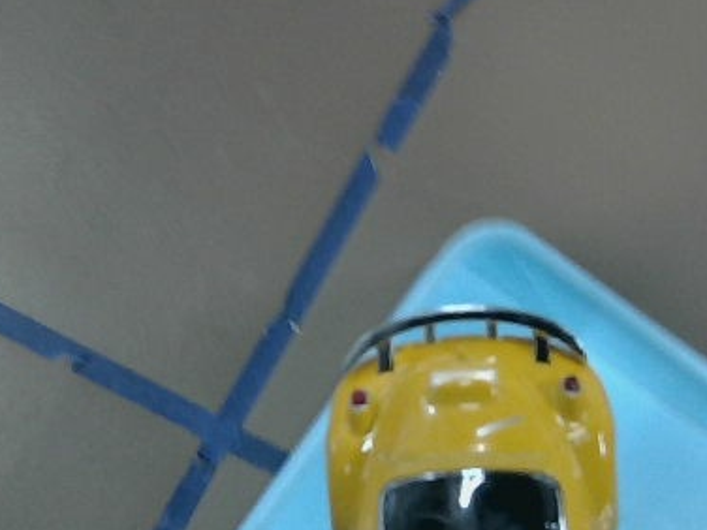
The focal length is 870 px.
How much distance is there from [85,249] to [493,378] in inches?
8.06

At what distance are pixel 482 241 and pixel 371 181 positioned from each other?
0.146ft

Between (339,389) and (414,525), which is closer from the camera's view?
(414,525)

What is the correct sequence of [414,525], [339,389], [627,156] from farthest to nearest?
1. [627,156]
2. [339,389]
3. [414,525]

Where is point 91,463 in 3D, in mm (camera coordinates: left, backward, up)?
(93, -315, -71)

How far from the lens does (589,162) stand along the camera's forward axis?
309 mm

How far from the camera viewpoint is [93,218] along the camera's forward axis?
31.2cm

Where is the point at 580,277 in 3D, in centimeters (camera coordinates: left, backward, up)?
(-8.1, -30.9, -0.4)

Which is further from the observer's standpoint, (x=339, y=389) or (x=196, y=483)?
(x=196, y=483)

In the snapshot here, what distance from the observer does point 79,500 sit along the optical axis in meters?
0.315

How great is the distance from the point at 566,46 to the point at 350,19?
0.076 metres

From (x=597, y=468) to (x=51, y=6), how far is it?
0.821 ft

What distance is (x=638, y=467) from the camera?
0.313 metres

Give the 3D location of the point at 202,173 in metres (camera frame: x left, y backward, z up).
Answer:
(0.052, -0.311, 0.031)

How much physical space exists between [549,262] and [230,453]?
0.438ft

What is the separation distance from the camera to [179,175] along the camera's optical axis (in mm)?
311

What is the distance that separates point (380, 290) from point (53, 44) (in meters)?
0.139

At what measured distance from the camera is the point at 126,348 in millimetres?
313

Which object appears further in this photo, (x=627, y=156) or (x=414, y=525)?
(x=627, y=156)

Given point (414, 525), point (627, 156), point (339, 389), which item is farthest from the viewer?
point (627, 156)

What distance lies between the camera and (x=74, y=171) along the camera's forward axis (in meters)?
0.311

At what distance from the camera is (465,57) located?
0.308m

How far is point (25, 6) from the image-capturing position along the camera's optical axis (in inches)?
12.16
